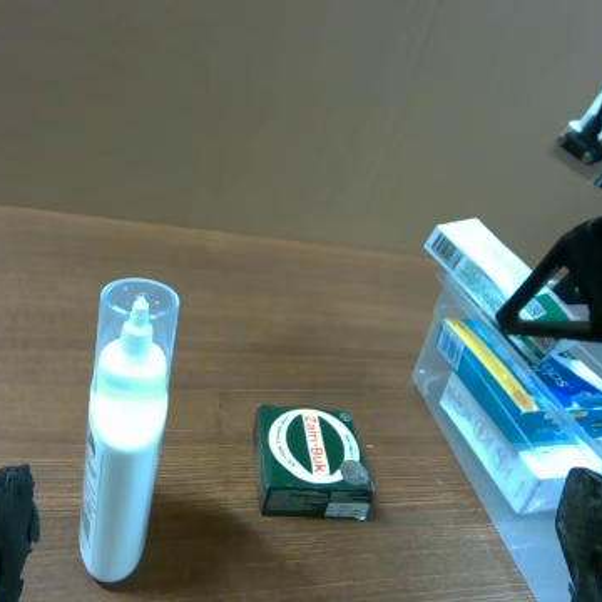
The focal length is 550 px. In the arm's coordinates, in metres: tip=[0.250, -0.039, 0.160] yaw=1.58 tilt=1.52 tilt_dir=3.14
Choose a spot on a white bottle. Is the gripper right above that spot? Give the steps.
White bottle: pixel (129, 382)
Spot straight below the gripper: below the picture
Error right in the picture ≈ -0.054 m
Error up in the picture ≈ 0.097 m
Picture right, in the arm's axes = (cos(yaw), sin(yaw)) = (cos(1.58), sin(1.58)) = (-0.009, 1.000)
Picture up, in the arm's axes = (-sin(yaw), cos(yaw)) = (-1.000, -0.009)
Move = error right · picture right + error up · picture up = -0.054 · (-0.009, 1.000) + 0.097 · (-1.000, -0.009) = (-0.097, -0.055) m
Goal = tip + move = (0.250, -0.039) + (-0.097, -0.055) = (0.153, -0.094) m
Distance to move = √((-0.097)² + (-0.055)²) = 0.112 m
Lined up (within 0.02 m)? 0.112 ≥ 0.02, so no
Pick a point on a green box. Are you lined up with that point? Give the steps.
Green box: pixel (316, 484)
Spot straight below the gripper: below the picture
Error right in the picture ≈ 0.036 m
Error up in the picture ≈ 0.147 m
Picture right, in the arm's axes = (cos(yaw), sin(yaw)) = (cos(1.58), sin(1.58)) = (-0.009, 1.000)
Picture up, in the arm's axes = (-sin(yaw), cos(yaw)) = (-1.000, -0.009)
Move = error right · picture right + error up · picture up = 0.036 · (-0.009, 1.000) + 0.147 · (-1.000, -0.009) = (-0.147, 0.035) m
Goal = tip + move = (0.250, -0.039) + (-0.147, 0.035) = (0.103, -0.004) m
Distance to move = √((-0.147)² + 0.035²) = 0.151 m
Lined up (within 0.02 m)? 0.151 ≥ 0.02, so no
